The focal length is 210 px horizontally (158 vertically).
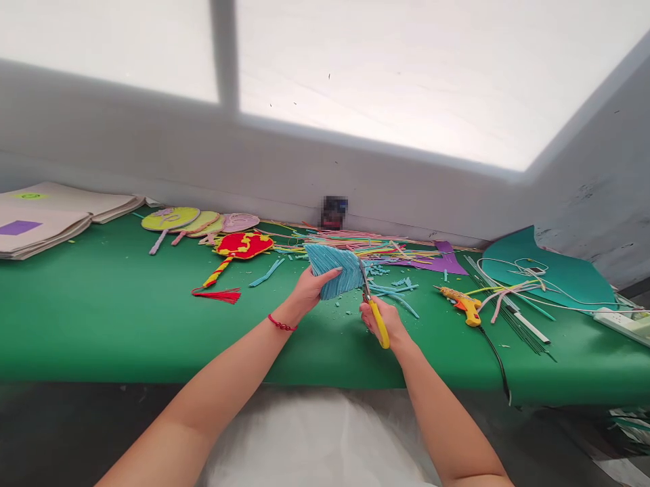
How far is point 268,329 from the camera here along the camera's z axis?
1.087 ft

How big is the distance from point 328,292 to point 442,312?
31.7cm

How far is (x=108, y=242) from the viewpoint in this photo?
57.5cm

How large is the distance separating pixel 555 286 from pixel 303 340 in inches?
35.05

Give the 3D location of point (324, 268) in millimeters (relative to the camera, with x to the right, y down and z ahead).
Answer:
(0, 60, 383)

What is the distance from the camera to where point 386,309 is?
36.4 centimetres

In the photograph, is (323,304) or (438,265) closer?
(323,304)

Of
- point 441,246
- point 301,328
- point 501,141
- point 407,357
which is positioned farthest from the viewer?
point 441,246

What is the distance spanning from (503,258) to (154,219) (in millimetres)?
1246

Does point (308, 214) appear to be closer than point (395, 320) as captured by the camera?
No

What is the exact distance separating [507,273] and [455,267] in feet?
0.680

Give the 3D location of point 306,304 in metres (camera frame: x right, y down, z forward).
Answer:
(-0.032, 0.139, 0.366)

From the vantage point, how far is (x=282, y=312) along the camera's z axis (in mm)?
346

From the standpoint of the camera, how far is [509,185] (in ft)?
2.269

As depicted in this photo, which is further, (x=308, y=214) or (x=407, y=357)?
(x=308, y=214)

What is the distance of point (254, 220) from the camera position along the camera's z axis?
733 millimetres

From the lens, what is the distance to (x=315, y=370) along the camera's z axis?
14.83 inches

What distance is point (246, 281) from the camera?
1.652 ft

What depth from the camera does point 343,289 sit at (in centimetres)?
37.1

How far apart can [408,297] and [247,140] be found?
2.297ft

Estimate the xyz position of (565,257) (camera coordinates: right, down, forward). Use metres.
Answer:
(1.042, 0.083, 0.839)

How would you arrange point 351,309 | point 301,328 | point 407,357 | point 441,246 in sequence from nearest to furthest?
point 407,357, point 301,328, point 351,309, point 441,246

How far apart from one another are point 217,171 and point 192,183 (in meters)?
0.100
